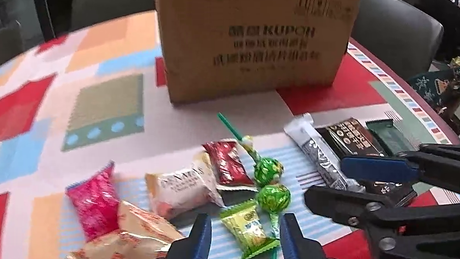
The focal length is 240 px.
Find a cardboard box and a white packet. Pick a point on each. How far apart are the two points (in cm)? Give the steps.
Cardboard box: at (251, 31), depth ~ 22.2 cm
White packet: at (181, 191), depth ~ 17.4 cm
Difference across the image ~ 16.5 cm
Depth difference = 22.2 - 17.4 = 4.8 cm
Distance = sqrt(difference across the image**2 + depth difference**2) = sqrt(16.5**2 + 4.8**2) = 17.2 cm
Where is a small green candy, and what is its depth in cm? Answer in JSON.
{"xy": [250, 231], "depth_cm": 16.8}
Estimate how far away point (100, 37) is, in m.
0.420
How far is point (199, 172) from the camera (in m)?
0.182
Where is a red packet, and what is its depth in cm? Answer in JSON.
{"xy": [228, 163], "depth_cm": 20.0}
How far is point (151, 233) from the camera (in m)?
0.148
